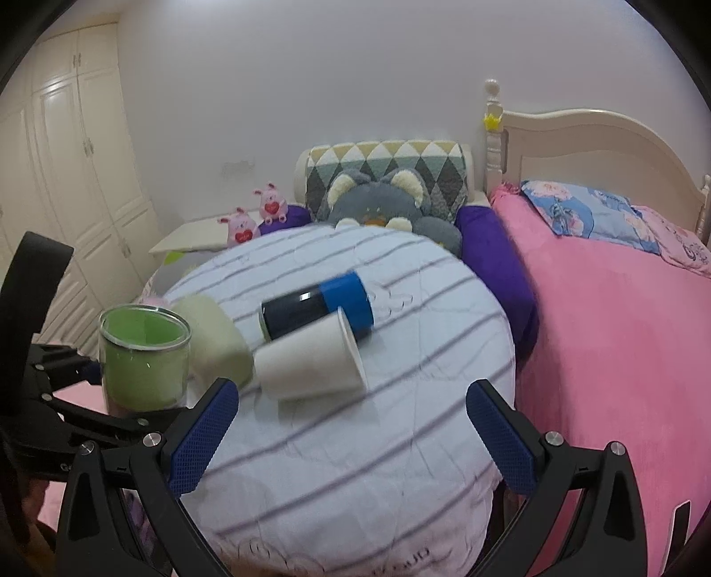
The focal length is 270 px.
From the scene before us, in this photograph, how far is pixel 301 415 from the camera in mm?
232

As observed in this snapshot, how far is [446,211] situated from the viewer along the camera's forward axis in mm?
953

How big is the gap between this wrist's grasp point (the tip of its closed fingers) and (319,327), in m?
0.103

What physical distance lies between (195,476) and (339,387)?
0.162 m

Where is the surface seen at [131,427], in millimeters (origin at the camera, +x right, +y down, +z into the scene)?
(-114, 64, 97)

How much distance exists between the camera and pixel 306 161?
42.09 inches

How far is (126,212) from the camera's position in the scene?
4.566 ft

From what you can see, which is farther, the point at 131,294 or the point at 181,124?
the point at 131,294

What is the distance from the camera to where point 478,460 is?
0.590ft

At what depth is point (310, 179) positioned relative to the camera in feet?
3.510

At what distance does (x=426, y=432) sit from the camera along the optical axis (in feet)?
0.663

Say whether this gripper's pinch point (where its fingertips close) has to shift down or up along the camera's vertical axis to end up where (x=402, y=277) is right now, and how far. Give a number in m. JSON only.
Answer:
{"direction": "up", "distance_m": 0.073}

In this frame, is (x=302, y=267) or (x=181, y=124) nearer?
(x=302, y=267)

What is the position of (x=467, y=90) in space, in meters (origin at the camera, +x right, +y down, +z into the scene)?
(0.480, -0.879, 0.794)

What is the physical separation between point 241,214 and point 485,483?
875 mm

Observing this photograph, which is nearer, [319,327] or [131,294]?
[319,327]

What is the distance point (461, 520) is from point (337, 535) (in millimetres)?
95

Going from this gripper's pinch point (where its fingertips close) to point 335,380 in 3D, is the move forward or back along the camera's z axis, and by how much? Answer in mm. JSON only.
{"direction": "forward", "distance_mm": 86}

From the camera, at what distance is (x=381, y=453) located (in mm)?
194

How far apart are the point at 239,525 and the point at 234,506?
18mm

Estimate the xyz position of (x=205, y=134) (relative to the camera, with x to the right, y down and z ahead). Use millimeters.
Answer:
(-830, -966, 1182)

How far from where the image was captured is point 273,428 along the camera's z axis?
0.224 m

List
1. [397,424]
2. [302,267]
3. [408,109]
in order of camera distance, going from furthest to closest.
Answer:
[408,109], [302,267], [397,424]

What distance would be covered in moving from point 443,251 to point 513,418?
0.379m

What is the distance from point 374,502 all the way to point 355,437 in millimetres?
59

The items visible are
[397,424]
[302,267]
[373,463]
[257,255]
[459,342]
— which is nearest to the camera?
[373,463]

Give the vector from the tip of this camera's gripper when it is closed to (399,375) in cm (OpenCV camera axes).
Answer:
(4.5, 3.1, 12.2)
